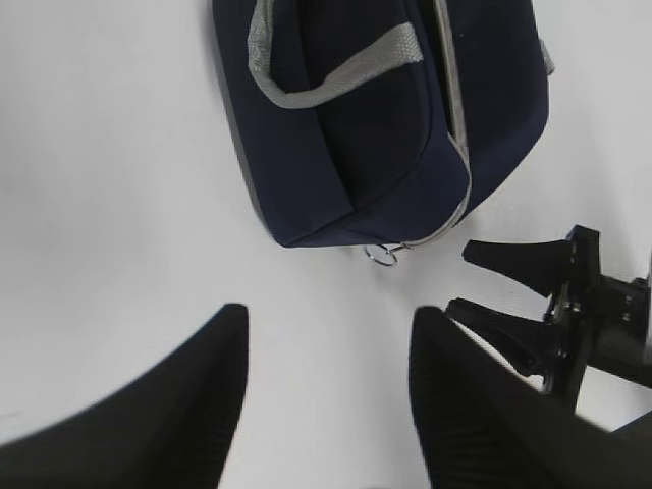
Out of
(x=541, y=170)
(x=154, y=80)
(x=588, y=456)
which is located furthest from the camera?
(x=541, y=170)

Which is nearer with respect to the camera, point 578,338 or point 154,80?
point 578,338

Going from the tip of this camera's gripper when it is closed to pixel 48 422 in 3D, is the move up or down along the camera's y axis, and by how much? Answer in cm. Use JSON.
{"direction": "down", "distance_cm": 9.6}

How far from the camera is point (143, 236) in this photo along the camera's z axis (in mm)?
379

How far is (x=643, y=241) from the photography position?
1.924ft

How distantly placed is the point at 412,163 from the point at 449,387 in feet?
0.605

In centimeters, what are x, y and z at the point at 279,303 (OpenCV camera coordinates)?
(-3.8, 6.1, 40.9)

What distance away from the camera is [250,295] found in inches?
15.80

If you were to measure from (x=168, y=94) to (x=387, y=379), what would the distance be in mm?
300

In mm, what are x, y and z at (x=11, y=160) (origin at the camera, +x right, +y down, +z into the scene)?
(-221, -47, 356)

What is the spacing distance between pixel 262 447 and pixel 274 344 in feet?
0.248

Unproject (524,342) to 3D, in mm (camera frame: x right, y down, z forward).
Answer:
(123, 71, 313)

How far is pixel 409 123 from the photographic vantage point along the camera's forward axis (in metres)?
0.261

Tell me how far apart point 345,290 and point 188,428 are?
0.359 m

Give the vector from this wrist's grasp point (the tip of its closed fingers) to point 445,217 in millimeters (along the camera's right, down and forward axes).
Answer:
(69, -38, 177)

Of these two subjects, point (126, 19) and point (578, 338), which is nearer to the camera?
point (578, 338)

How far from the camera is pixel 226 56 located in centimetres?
41.8

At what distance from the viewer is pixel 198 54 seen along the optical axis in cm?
42.6

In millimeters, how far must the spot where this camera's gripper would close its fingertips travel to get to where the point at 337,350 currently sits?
308

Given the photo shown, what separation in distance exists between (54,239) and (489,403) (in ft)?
1.161

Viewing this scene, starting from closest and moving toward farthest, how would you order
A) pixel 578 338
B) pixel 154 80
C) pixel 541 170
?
1. pixel 578 338
2. pixel 154 80
3. pixel 541 170

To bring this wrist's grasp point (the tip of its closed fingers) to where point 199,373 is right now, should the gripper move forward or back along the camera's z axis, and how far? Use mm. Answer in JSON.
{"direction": "back", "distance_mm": 36}

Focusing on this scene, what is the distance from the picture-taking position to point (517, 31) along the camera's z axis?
0.294 metres

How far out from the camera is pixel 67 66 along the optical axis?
0.384 meters

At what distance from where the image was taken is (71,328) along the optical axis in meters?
0.349

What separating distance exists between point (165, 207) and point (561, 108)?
45.5cm
